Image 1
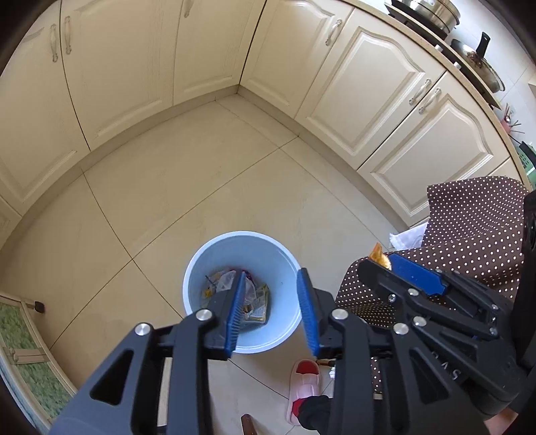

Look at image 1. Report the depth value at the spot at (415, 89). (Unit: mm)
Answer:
The spot at (415, 89) sits about 484mm away.
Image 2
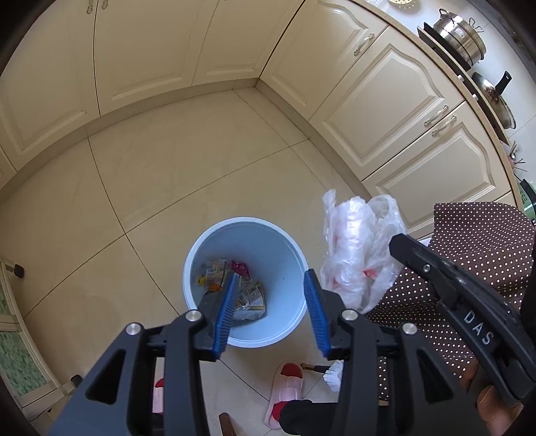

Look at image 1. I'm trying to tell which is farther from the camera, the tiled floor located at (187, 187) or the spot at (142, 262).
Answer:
Probably the tiled floor located at (187, 187).
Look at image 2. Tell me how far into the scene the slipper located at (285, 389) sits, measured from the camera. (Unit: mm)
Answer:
It's roughly 463mm from the lens.
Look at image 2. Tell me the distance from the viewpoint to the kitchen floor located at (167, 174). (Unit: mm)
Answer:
It's 629mm away.
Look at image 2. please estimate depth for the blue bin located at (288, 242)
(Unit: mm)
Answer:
413mm or so.
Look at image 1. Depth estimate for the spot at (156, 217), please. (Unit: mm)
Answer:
Approximately 625mm.
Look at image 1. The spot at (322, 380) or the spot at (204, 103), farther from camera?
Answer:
The spot at (204, 103) is deeper.
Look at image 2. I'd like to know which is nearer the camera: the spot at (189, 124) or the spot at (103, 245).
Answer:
Pretty sure it's the spot at (103, 245).
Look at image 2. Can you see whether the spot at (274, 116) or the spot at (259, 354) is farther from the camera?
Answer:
It's the spot at (274, 116).
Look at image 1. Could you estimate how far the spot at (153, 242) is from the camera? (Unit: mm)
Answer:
That's 589mm.
